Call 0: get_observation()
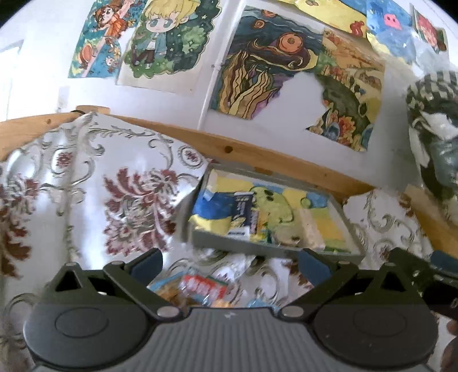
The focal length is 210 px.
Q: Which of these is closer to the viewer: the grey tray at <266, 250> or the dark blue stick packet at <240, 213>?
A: The grey tray
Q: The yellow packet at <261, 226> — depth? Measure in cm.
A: 40.4 cm
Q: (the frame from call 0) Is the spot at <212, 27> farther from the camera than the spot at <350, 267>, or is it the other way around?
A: The spot at <212, 27>
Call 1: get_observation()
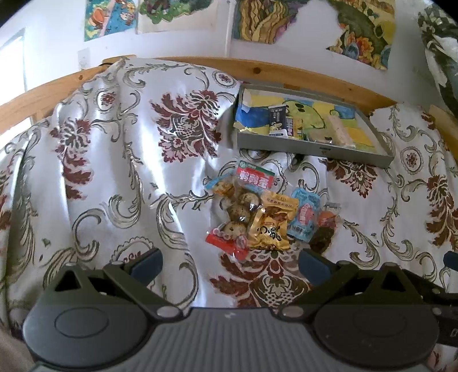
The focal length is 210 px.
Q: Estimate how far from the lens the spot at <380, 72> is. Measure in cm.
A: 48.8 cm
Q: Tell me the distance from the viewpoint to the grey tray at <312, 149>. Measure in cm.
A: 37.3 cm
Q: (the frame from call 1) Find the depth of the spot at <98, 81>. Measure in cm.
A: 33.8 cm
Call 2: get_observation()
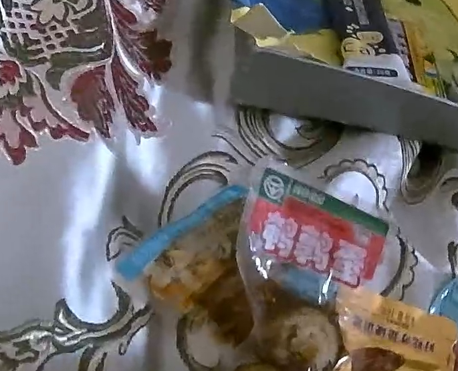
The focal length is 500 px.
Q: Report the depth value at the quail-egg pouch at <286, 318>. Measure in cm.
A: 17.3 cm
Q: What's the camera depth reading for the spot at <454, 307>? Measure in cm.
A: 21.5 cm
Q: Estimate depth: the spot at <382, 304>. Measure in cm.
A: 20.8 cm
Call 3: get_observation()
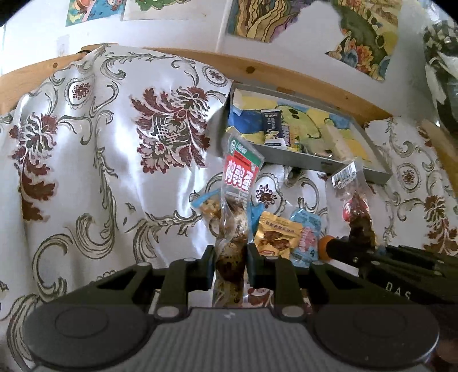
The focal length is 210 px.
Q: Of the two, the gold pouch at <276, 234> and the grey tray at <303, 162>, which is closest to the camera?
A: The gold pouch
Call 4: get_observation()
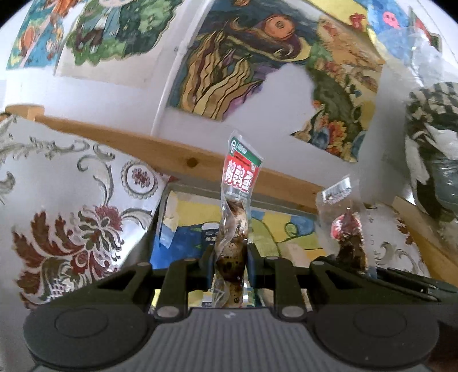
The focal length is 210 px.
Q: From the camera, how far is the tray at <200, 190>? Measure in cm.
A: 40.2 cm
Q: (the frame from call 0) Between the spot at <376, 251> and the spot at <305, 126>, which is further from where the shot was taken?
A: The spot at <305, 126>
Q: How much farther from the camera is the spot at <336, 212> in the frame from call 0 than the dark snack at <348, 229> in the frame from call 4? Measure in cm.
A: 34.0 cm
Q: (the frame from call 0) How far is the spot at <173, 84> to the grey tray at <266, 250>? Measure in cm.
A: 51.3 cm
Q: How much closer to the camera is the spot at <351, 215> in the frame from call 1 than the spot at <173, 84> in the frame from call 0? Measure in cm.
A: 19.9 cm
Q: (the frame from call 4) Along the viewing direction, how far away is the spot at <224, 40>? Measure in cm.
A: 36.6 cm
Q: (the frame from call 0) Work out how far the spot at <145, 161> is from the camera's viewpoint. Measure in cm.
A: 37.8 cm
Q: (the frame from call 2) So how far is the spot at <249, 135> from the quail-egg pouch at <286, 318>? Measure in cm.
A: 11.4 cm
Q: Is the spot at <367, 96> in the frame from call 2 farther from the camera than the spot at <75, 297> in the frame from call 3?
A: Yes
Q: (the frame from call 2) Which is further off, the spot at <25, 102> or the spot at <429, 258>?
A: The spot at <429, 258>
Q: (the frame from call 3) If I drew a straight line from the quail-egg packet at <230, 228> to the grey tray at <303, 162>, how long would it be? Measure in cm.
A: 24.6 cm
